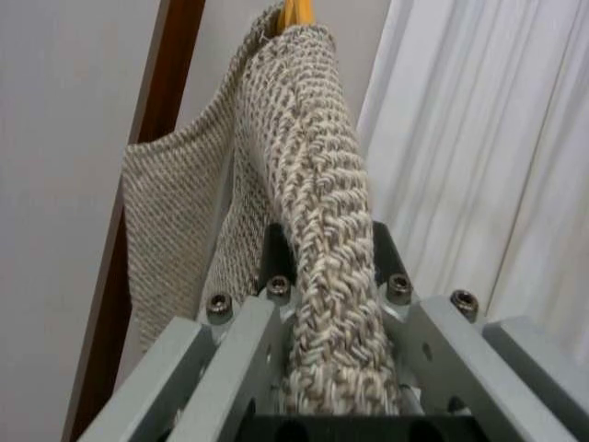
Estimate the true distance between the spot at pixel (292, 129) and the spot at pixel (310, 138). -> About 1.0 cm.
does the spot at pixel (292, 129) exceed 29 cm in distance from the camera -> no
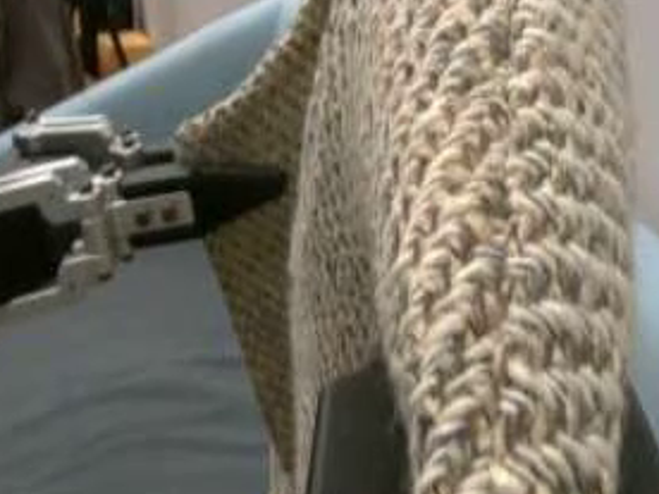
Estimate the true distance between the spot at pixel (139, 416) and the spot at pixel (521, 87). -> About 97.0 cm.
does the spot at pixel (139, 416) exceed 60 cm in distance from the camera -> yes
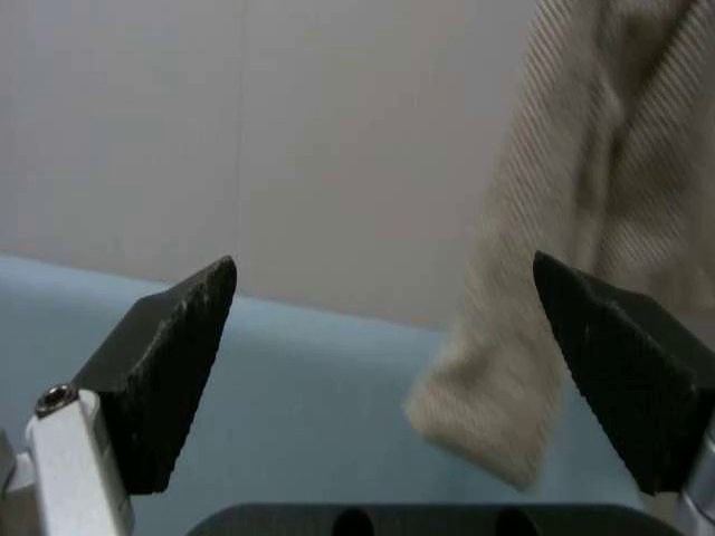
Estimate the true distance between the spot at pixel (212, 204) and the spot at pixel (286, 448). -> About 39.8 cm.
does the spot at pixel (246, 57) exceed 200 cm in distance from the camera -> no
